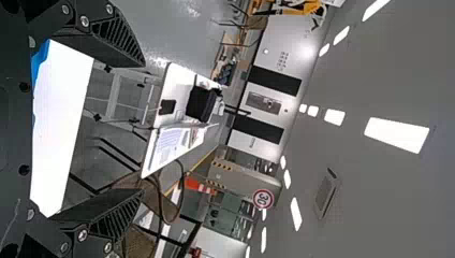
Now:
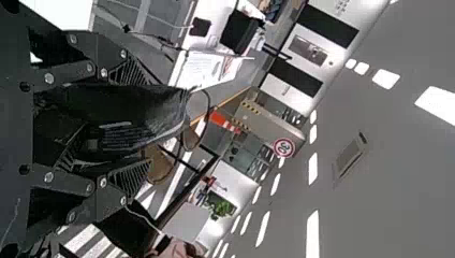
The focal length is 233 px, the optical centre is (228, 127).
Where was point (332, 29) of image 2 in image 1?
[279, 82]
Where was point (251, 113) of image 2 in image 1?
[224, 171]
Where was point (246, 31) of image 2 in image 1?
[207, 102]
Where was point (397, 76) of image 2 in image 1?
[343, 113]
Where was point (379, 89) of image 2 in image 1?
[332, 127]
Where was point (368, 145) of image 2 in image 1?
[338, 179]
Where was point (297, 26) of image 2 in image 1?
[249, 84]
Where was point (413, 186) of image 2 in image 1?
[388, 209]
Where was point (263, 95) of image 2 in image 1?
[232, 150]
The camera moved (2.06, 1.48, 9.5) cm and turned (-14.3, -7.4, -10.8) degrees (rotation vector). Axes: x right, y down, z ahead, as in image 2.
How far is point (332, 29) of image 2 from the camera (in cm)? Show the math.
Same point in image 1: (279, 82)
Lens distortion: small
With the camera's turn undone = (279, 82) rotated by (14.3, 7.4, 10.8) degrees = (332, 29)
Disparity in x = 332 - 332 = 0 px, too small to triangulate
Estimated depth ≈ 805.4 cm
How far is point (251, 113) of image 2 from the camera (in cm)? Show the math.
Same point in image 1: (224, 171)
Lens distortion: small
With the camera's turn undone = (224, 171) rotated by (14.3, 7.4, 10.8) degrees = (251, 114)
Disparity in y = 114 - 113 = 1 px, too small to triangulate
Estimated depth ≈ 783.4 cm
